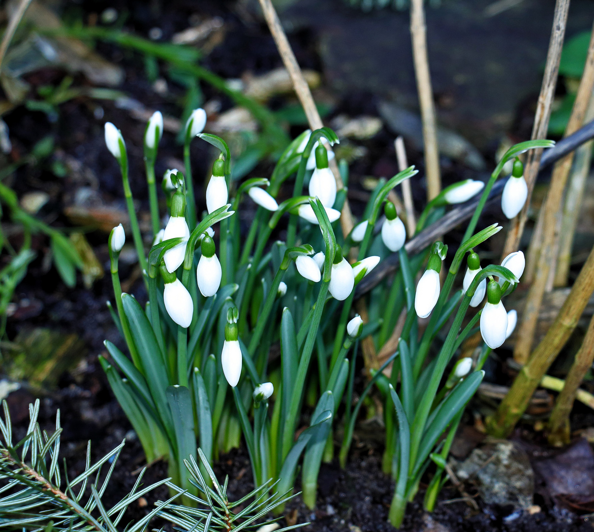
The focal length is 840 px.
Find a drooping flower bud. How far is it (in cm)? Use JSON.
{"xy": [493, 317], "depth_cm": 32.9}
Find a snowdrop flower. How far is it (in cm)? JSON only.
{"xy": [176, 232], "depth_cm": 33.7}
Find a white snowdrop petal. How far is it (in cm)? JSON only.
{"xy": [178, 303], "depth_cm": 33.6}
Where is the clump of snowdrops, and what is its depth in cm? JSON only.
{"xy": [294, 313], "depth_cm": 42.2}
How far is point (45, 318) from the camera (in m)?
0.580
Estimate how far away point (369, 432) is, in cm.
46.8
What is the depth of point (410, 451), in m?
0.403
